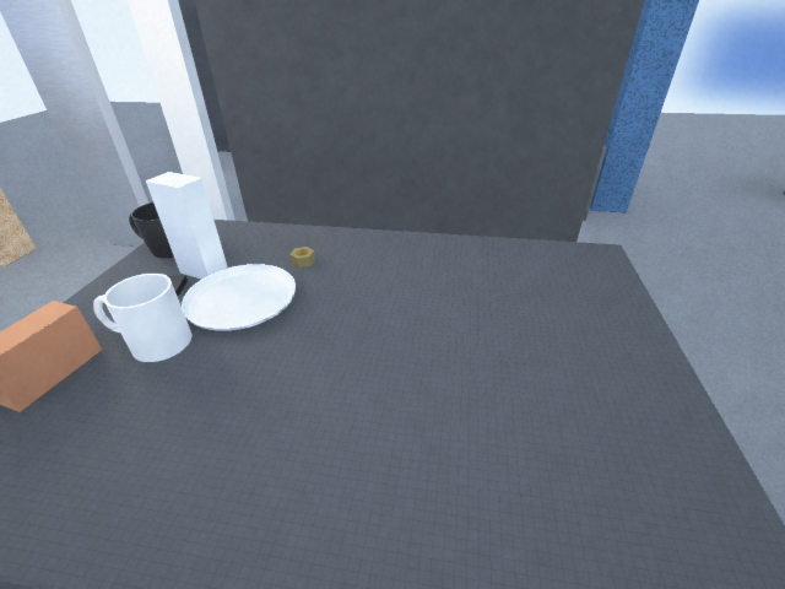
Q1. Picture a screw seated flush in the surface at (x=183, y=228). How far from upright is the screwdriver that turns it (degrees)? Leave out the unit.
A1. 90

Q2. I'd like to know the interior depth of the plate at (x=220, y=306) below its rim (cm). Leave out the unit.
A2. 1.2

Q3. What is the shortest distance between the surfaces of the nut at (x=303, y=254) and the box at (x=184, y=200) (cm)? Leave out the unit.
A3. 11.4

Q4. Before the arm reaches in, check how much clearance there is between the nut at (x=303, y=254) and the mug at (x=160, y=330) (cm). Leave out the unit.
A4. 21.5

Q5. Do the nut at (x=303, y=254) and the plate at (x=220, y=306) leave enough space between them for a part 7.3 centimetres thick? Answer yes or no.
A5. No

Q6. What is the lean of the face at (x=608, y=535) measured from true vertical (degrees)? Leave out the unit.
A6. 90

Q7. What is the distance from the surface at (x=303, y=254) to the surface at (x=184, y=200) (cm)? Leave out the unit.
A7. 22.0

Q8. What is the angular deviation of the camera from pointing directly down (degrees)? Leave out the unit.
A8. 54

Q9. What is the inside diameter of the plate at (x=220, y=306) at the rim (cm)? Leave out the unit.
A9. 17.3

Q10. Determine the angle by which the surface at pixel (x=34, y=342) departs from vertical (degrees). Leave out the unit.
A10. 1

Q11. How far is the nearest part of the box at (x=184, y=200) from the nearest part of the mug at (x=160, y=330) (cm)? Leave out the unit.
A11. 11.6

